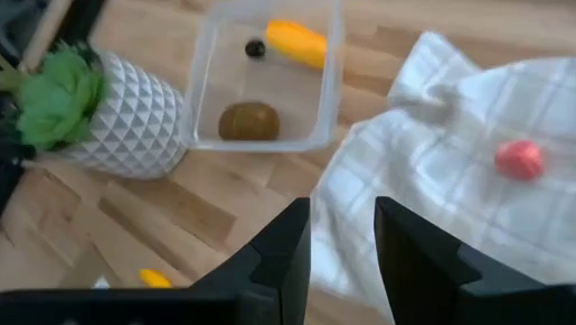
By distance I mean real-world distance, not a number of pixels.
* **the spot at (311, 322) → the spot at (458, 0) length:** 34.1 centimeters
* **the spot at (311, 322) depth estimate:** 34.5 centimeters
* **camera range to the spot at (458, 0):** 33.9 centimeters
* **distance from camera to the spot at (157, 275):** 43.9 centimeters
* **depth reading for the spot at (318, 49):** 36.3 centimeters
* **depth reading for the spot at (26, 235):** 59.0 centimeters
* **the spot at (147, 280) z distance from camera:** 43.7 centimeters
* **direct distance the spot at (318, 49)–the spot at (157, 275):** 31.6 centimeters
